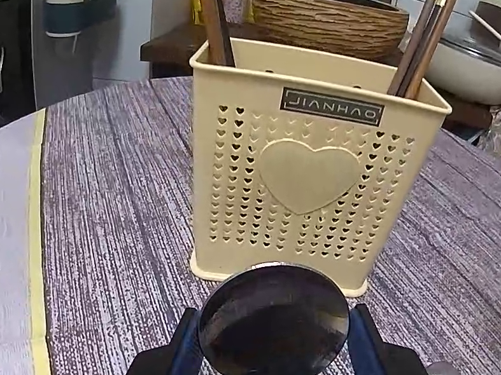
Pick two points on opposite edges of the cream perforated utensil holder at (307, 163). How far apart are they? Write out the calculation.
Physical span: about 12.8 cm
Opposite edges: (192, 155), (412, 181)
Span in the image = sqrt((412 - 192)^2 + (181 - 155)^2) = 222 px
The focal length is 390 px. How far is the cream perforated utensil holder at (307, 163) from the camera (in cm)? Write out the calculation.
Depth = focal length * physical span / span in the image = 390 * 12.8 / 222 = 22.5 cm
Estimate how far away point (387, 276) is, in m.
0.31
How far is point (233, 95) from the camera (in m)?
0.19
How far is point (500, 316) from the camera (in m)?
0.28
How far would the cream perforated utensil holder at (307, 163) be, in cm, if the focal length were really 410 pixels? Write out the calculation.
Depth = focal length * physical span / span in the image = 410 * 12.8 / 222 = 23.6 cm
